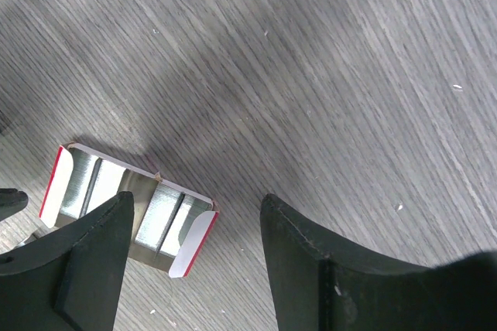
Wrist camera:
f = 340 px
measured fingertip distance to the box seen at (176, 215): 1.1 cm
